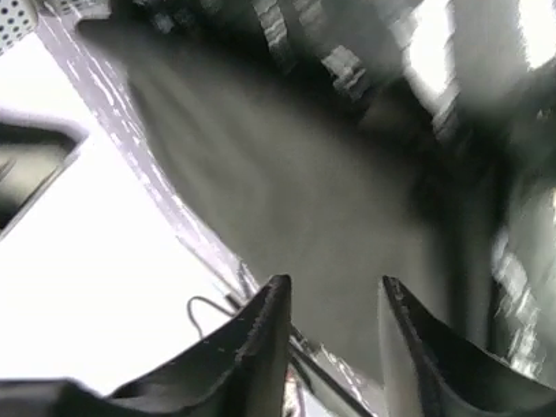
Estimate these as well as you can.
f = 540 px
Question: How far does the camera sit from the spot at (93,198)? No need to be exact.
Answer: 860 mm

Question: Camera-to-spot at (242,153) range? No need to be exact.
Answer: 220 mm

Question: Determine the additional camera distance of the spot at (377,406) over the spot at (299,45). No need to be exact.
Answer: 256 mm

Question: Is the spot at (302,58) farther from the camera than the spot at (418,330), or is it the other way around?
Answer: the spot at (302,58)

Question: What distance is the spot at (33,4) from the camera at? No need to be exact.
Answer: 543 mm

Question: Distance, the spot at (93,198) to the spot at (377,406)? No need to be exact.
Answer: 594 mm

